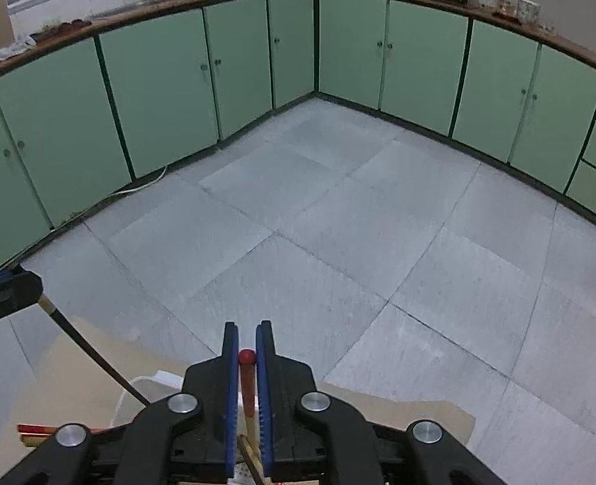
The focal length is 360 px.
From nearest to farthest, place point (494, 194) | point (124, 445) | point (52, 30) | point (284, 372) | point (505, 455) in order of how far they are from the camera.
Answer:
point (124, 445) → point (284, 372) → point (505, 455) → point (52, 30) → point (494, 194)

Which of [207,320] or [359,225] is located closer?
[207,320]

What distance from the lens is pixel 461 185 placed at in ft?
5.379

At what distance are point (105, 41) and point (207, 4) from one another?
50.3 cm

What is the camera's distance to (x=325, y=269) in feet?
4.100

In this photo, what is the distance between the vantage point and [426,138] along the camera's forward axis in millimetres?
1964

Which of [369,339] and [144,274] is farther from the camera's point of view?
[144,274]

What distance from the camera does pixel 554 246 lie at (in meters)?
1.358

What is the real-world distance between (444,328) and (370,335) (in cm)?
25.3

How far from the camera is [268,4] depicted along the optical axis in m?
1.585

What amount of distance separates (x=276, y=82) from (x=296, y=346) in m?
1.502

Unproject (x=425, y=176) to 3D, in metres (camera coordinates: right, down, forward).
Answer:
(0.628, -0.316, 1.678)

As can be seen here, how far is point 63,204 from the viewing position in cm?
125.9

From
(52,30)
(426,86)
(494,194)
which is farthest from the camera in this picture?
(426,86)

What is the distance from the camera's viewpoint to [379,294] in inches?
46.38

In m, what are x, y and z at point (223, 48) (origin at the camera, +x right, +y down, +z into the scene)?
(-0.323, -0.915, 1.500)

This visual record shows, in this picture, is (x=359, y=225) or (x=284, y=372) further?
(x=359, y=225)

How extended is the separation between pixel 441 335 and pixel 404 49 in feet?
4.890

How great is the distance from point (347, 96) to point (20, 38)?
185.5 cm

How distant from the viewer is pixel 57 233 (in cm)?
132.4

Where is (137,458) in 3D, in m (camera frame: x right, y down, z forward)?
(-0.030, 0.043, 0.057)

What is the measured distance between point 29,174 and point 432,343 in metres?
1.535

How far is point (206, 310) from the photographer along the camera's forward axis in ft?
3.638
